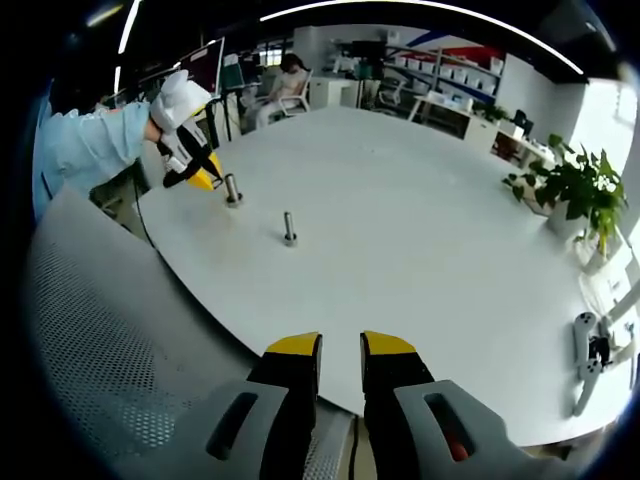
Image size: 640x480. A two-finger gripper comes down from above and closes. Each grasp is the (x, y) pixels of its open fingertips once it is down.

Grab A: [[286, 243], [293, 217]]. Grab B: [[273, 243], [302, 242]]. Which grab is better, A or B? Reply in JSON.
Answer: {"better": "A", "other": "misses"}

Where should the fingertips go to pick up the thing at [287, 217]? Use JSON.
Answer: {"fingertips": [[274, 230], [305, 228]]}

